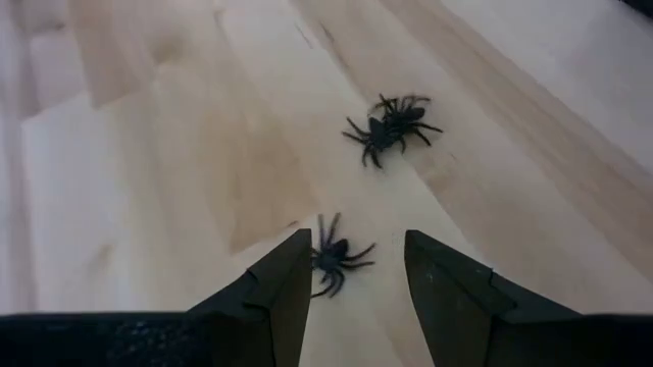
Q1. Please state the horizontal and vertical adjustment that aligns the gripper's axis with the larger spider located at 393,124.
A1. Go 1.9 cm right and 3.0 cm up.

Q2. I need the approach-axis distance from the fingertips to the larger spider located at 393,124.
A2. 5.8 cm in the pointing direction.

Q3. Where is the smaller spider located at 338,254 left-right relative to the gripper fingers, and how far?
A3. Close to 0.7 cm left.

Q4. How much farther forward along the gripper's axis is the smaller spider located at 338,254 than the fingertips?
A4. Still 2.1 cm.

